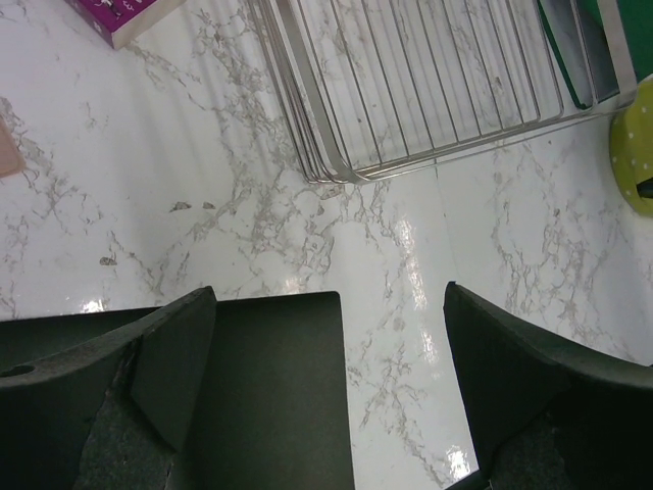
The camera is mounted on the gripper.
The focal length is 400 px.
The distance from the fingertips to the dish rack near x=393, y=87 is 0.292 meters.
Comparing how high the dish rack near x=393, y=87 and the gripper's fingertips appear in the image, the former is higher.
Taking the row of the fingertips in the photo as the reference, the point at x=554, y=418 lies below it.
